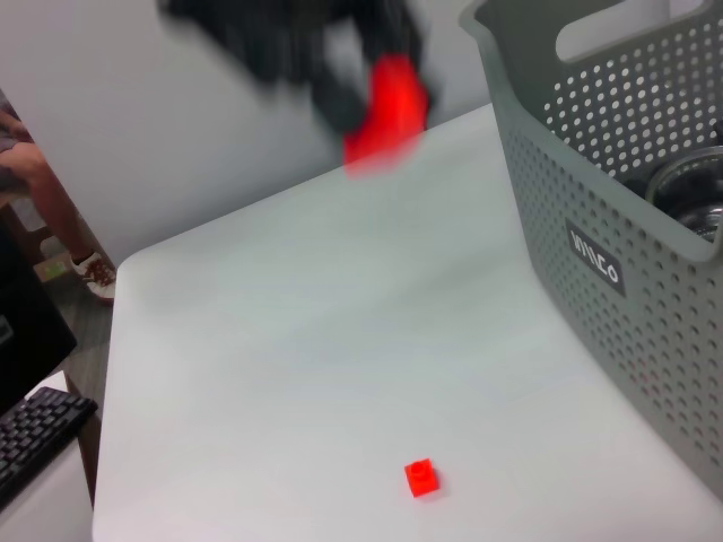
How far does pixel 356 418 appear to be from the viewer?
1.498 feet

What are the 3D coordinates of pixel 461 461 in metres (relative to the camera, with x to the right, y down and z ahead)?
(0.054, 0.109, 0.402)

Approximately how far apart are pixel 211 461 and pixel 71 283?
7.351ft

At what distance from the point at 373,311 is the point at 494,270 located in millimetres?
99

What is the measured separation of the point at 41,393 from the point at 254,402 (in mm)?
583

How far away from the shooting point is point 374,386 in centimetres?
47.4

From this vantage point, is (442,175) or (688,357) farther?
(442,175)

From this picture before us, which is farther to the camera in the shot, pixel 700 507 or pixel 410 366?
pixel 410 366

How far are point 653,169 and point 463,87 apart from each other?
294 mm

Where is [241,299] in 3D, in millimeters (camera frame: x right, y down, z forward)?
(-115, 22, 617)

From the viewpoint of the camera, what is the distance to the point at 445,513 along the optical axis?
0.379 meters

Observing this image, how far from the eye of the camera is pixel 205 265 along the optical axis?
68.9cm

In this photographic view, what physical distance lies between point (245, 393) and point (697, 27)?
1.367ft

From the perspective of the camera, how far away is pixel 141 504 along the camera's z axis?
1.516 feet

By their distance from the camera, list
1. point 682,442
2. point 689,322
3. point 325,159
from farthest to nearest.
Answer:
1. point 325,159
2. point 682,442
3. point 689,322

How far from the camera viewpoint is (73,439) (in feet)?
2.905

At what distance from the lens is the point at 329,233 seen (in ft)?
2.161

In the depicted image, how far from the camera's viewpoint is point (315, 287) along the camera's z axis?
592mm

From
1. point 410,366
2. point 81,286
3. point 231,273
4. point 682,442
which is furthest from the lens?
point 81,286

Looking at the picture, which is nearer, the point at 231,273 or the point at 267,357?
the point at 267,357

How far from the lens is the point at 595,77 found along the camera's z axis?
19.20 inches

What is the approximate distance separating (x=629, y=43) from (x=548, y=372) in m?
0.238

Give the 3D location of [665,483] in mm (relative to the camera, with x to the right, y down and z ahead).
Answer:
(151, 106, 351)
